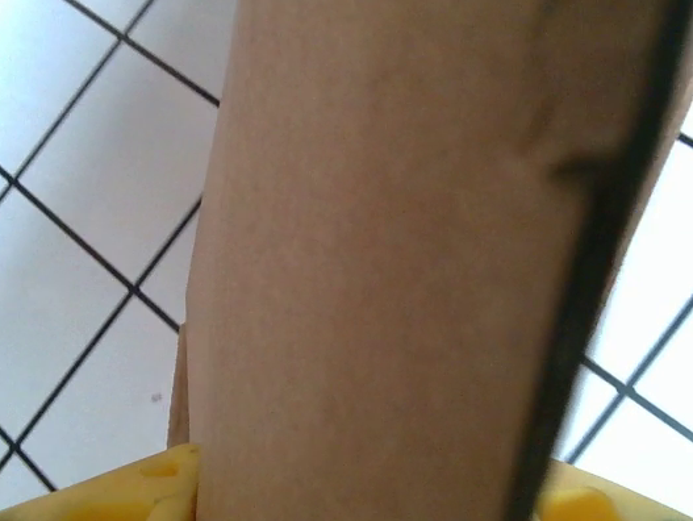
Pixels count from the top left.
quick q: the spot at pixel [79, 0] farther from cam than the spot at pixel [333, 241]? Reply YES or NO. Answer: YES
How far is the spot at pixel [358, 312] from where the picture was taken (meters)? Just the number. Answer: 0.061
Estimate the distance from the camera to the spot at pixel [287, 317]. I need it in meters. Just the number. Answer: 0.069
